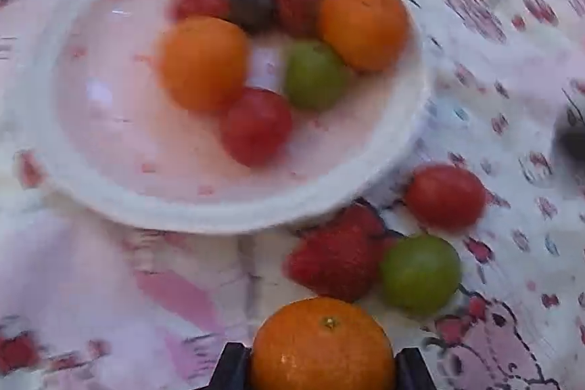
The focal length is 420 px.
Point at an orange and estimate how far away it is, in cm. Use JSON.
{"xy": [321, 367], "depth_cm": 10.3}
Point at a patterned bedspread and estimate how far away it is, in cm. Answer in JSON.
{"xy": [554, 19], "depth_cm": 23.0}
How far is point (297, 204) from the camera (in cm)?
15.3
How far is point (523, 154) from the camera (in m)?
0.197
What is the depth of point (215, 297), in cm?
16.0
